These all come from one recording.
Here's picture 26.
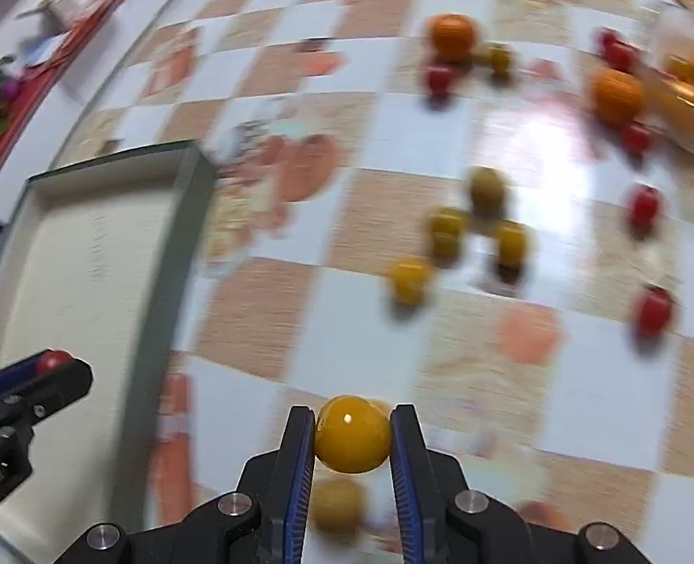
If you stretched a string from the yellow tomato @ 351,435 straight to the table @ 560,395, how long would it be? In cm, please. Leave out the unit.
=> 11.7
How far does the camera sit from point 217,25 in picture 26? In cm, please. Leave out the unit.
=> 38.9
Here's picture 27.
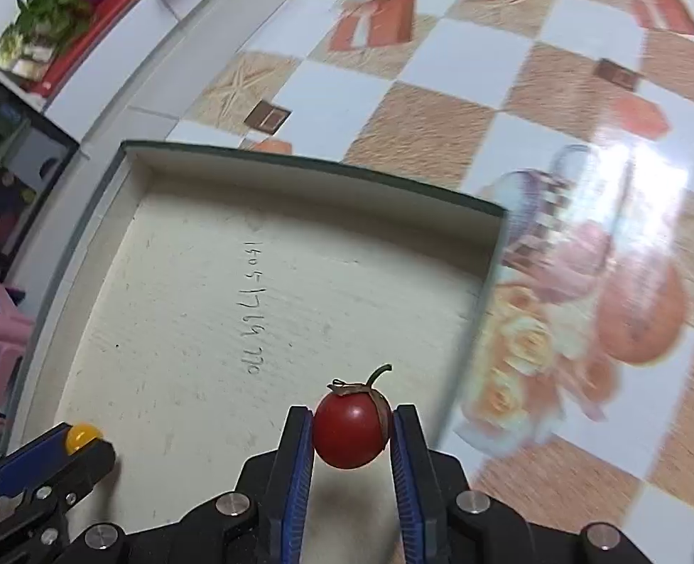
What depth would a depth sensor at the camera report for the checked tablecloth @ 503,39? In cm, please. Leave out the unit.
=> 22.1
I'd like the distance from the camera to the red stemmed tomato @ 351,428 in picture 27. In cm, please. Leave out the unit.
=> 10.8
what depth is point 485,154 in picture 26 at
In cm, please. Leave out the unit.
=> 23.6
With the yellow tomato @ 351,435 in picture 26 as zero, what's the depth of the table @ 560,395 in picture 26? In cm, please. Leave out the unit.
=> 6.8
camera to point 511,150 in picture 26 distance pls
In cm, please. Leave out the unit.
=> 23.3
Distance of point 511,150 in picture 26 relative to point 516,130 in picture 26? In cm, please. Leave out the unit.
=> 1.6
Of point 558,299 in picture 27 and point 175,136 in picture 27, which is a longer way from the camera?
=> point 175,136 in picture 27
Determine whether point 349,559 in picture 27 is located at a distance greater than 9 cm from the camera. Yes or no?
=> yes
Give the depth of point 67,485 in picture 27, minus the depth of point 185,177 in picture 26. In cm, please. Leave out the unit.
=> -11.0
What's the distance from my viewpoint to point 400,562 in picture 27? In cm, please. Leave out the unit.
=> 14.5
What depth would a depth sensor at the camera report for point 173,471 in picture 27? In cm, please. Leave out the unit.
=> 17.9
